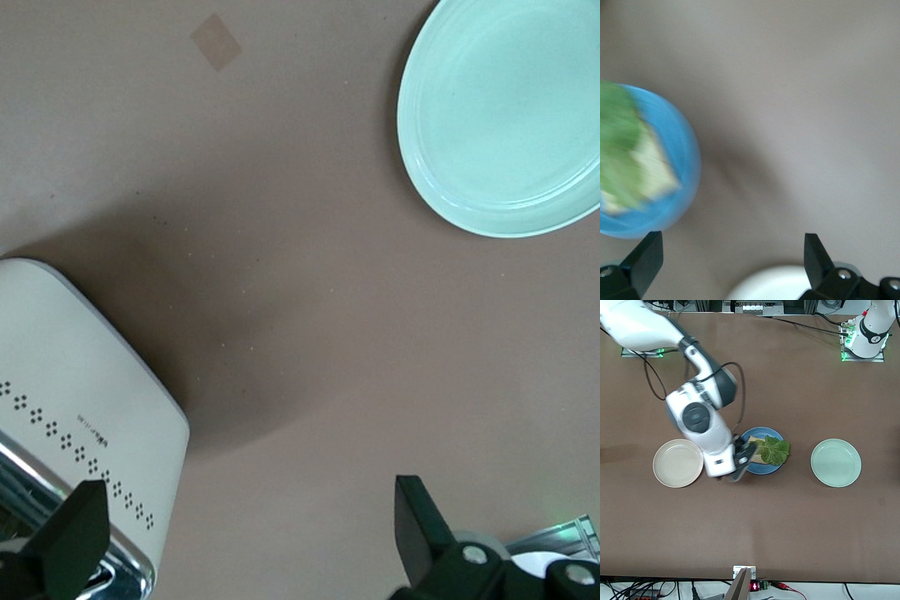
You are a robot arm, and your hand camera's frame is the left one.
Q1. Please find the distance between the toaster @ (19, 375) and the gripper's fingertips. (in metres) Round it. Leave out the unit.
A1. 0.22

